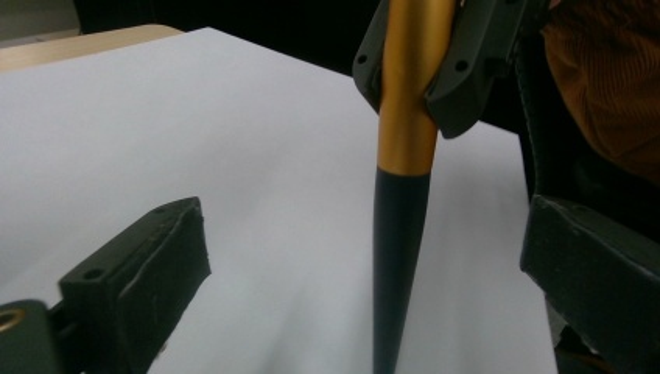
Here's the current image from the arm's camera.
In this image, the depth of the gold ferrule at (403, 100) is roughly 9.0 cm.
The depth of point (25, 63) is 36.4 cm.
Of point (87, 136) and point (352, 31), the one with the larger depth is point (352, 31).
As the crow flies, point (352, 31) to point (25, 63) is 71.0 cm.
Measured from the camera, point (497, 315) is 21.9 cm away.
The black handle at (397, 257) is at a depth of 10.7 cm.
